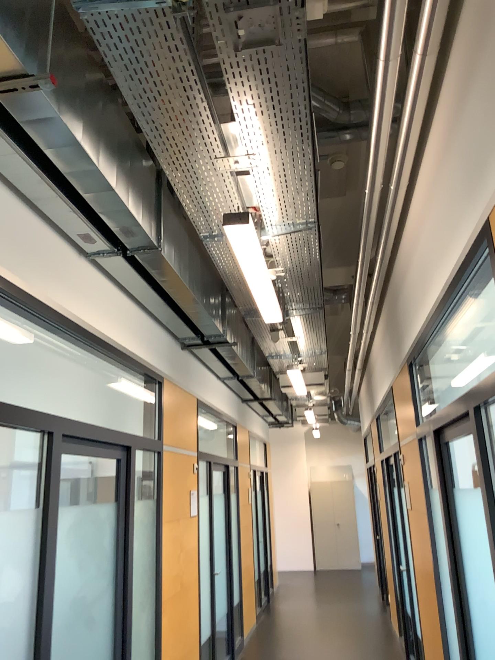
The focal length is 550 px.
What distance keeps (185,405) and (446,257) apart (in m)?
2.83

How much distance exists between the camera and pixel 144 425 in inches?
161

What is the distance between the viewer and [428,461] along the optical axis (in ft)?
12.7

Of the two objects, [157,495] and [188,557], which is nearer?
[157,495]

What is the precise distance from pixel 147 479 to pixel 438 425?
71.8 inches

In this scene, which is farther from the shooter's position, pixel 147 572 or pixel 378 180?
pixel 147 572

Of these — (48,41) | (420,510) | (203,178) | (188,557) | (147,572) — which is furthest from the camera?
(188,557)

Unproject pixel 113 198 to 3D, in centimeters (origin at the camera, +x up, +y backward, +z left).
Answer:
(54, -238, 58)

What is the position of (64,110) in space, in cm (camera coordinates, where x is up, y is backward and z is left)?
(72, -185, 61)

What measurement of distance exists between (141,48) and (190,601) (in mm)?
3940

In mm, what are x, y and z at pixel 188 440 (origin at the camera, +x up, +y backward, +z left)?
(-983, -4566, 485)

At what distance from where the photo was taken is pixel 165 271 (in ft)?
10.7

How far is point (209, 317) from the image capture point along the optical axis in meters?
4.85

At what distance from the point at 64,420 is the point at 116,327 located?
84 cm

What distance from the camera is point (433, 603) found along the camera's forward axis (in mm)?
3803

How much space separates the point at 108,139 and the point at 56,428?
129 centimetres

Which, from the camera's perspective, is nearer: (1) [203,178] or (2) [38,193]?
(2) [38,193]

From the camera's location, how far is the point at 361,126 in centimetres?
345

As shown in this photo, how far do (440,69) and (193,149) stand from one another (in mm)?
1116

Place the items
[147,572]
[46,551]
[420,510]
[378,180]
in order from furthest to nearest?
[420,510] > [147,572] > [378,180] > [46,551]

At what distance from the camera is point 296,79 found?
6.74 feet

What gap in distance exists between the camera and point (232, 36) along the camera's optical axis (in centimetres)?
188

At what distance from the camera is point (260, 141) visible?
242 centimetres
